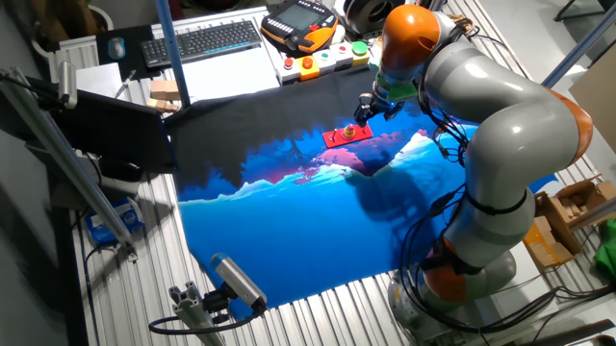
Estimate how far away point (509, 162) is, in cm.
69.9
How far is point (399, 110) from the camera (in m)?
1.30
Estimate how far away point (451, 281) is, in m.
0.93
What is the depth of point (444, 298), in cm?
96.4
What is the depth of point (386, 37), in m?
1.00
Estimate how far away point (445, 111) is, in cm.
88.0
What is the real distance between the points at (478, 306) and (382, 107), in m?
0.56
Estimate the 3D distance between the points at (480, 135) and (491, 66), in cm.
17.5
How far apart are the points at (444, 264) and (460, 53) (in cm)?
43.9
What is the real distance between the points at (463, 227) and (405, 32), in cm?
43.3
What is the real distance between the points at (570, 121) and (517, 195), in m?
0.15
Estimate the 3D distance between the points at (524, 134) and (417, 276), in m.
0.45
